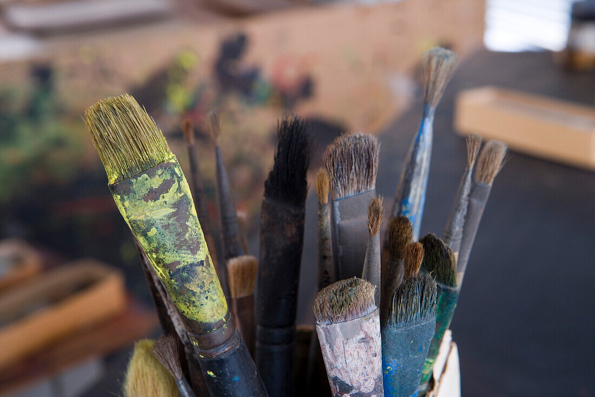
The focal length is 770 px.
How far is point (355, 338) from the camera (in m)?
0.313
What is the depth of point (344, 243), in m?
0.374
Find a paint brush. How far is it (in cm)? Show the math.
Location: (171, 237)
Edges: (108, 99), (242, 395)
Span in the image = sqrt((242 - 108)**2 + (395 - 99)**2) = 325 px
Actual span ~ 13.0 cm
Depth = focal length * actual span / span in the image = 770 * 13.0 / 325 = 30.8 cm
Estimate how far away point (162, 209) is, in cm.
30.3
